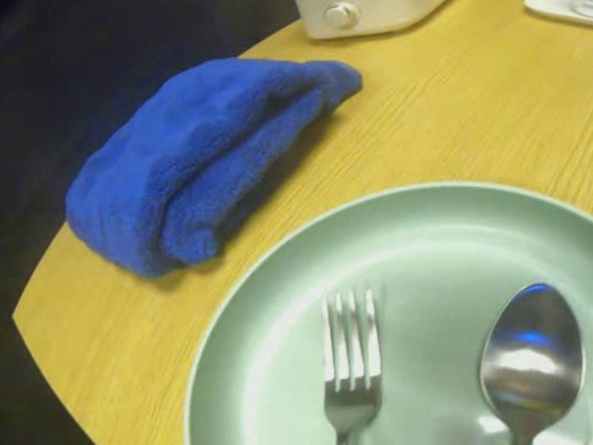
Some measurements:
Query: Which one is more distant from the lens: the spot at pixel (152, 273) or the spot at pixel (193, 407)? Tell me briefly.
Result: The spot at pixel (152, 273), by depth.
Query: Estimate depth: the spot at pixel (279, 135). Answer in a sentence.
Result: That's 23.5 cm.
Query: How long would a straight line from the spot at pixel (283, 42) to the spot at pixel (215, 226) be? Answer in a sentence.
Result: It's about 32.0 cm.
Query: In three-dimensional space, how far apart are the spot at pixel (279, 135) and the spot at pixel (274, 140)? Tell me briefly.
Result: Best guess: 0.4 cm.
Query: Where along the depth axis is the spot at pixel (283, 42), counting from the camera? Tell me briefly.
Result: Somewhere near 45.8 cm.
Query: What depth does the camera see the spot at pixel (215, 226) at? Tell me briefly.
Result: 23.5 cm from the camera.
